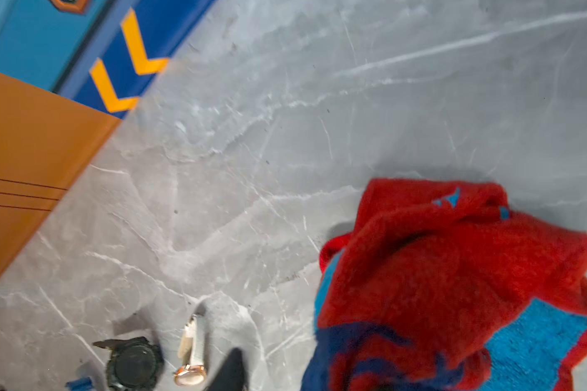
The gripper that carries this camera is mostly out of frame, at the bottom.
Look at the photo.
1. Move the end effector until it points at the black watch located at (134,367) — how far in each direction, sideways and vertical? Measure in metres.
left: 0.18 m; down: 0.19 m
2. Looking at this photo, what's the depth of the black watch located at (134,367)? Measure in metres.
0.30 m
